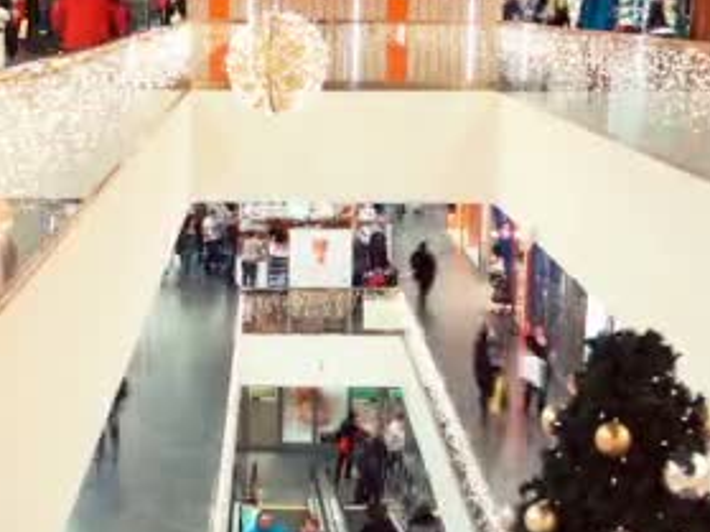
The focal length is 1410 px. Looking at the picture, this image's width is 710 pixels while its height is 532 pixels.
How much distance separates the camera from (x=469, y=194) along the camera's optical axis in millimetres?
15656

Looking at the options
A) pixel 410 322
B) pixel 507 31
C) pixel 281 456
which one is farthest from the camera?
pixel 281 456

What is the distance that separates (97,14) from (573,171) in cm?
407

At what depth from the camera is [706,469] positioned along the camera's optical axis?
15.5 ft

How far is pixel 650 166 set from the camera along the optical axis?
949 centimetres

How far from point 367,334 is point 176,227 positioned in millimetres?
8182

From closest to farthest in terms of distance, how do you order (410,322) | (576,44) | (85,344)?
(85,344), (576,44), (410,322)

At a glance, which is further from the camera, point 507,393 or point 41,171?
point 507,393

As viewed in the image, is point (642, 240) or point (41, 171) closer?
point (41, 171)

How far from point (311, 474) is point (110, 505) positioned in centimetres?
1123

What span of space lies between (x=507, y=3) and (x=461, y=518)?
452 inches

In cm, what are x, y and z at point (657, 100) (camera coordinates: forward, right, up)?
(1022, 214, 117)

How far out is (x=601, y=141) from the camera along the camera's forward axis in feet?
35.7

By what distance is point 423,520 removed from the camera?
56.3 feet

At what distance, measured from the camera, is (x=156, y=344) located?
19.9 meters

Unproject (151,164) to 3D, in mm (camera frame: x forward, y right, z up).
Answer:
(10860, -1576, 789)

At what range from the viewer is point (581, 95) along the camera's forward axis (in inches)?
471

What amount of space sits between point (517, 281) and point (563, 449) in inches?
704

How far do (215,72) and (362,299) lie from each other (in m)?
6.14

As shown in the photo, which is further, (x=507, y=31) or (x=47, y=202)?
(x=507, y=31)

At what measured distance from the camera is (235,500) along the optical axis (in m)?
21.9

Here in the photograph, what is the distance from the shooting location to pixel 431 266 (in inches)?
919

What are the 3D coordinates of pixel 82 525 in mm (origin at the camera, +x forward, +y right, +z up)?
(12492, -2432, -2322)
